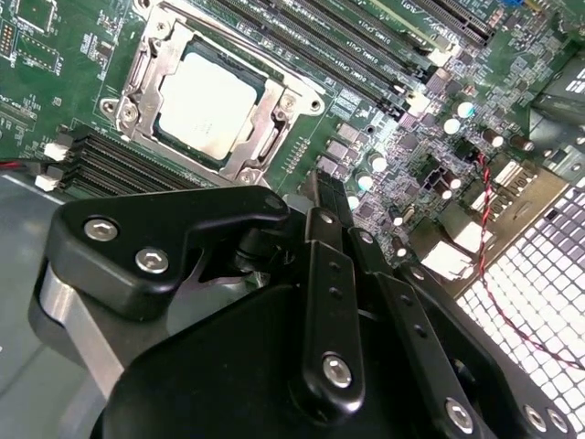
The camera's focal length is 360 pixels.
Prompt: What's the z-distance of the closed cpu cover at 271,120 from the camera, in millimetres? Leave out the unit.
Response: 185

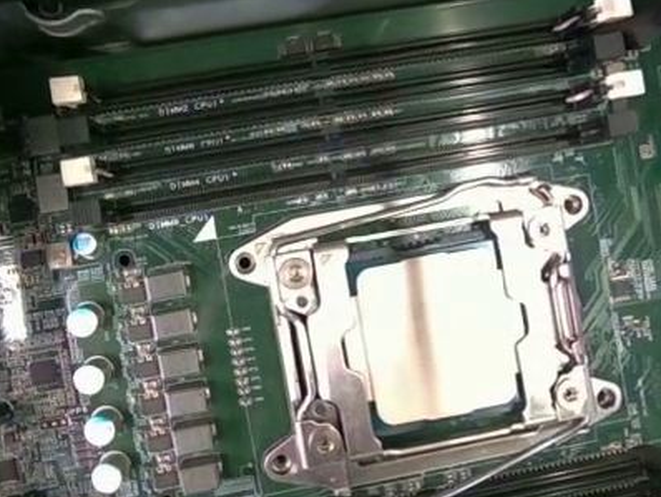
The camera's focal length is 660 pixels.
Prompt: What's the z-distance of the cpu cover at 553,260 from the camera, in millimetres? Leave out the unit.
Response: 185

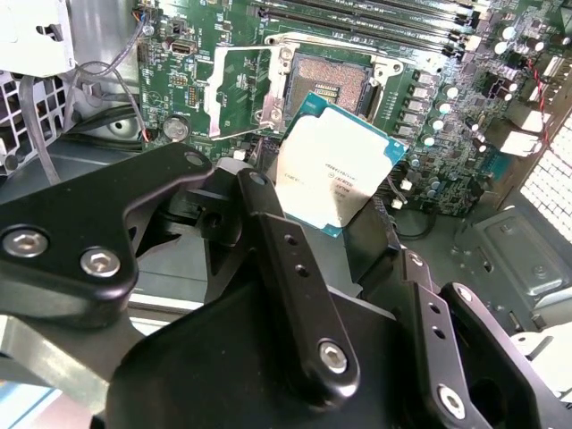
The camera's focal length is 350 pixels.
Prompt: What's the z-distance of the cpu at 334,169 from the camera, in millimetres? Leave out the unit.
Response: 145

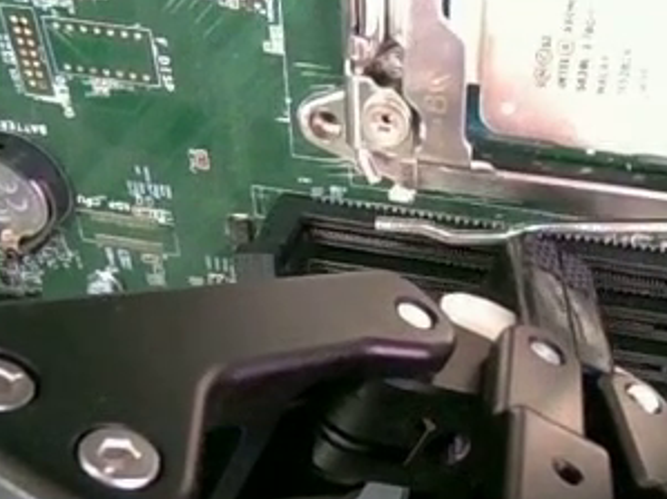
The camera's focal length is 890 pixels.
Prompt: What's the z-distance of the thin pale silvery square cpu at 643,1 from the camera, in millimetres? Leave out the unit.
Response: 122

